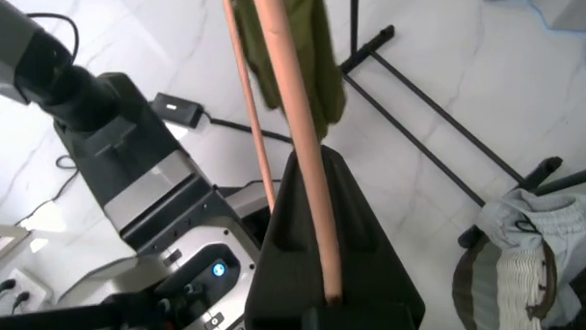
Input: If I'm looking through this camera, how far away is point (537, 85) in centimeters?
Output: 107.0 centimetres
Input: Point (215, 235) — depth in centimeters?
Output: 43.9 centimetres
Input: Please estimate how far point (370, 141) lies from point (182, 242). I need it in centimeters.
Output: 82.8 centimetres
